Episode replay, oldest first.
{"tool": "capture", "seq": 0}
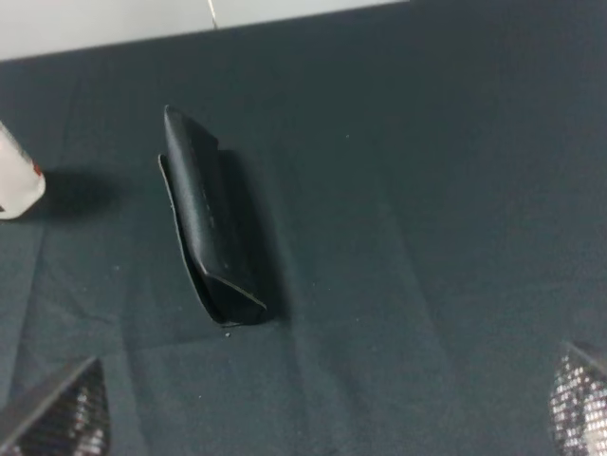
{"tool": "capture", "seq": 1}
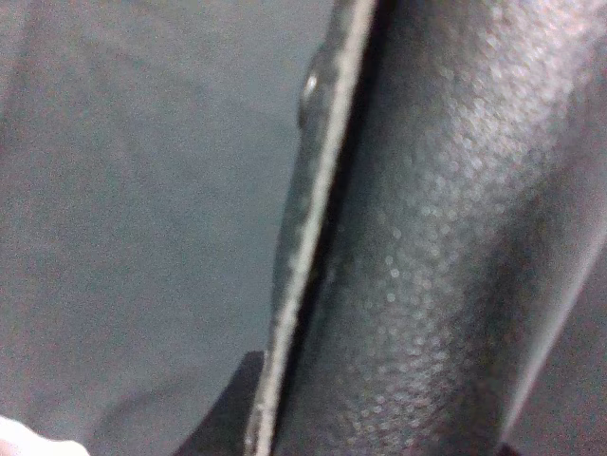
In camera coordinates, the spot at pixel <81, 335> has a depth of 32 centimeters.
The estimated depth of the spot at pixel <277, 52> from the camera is 28 centimeters.
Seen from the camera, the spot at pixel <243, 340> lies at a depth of 32 centimeters.
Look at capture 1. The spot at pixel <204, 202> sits 30 centimeters from the camera.
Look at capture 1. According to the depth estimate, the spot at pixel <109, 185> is 30 centimeters from the camera.
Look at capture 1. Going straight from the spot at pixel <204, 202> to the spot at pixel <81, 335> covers 10 centimeters.
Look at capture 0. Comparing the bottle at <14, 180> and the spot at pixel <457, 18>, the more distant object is the spot at pixel <457, 18>.
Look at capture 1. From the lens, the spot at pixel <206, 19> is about 27 centimeters away.
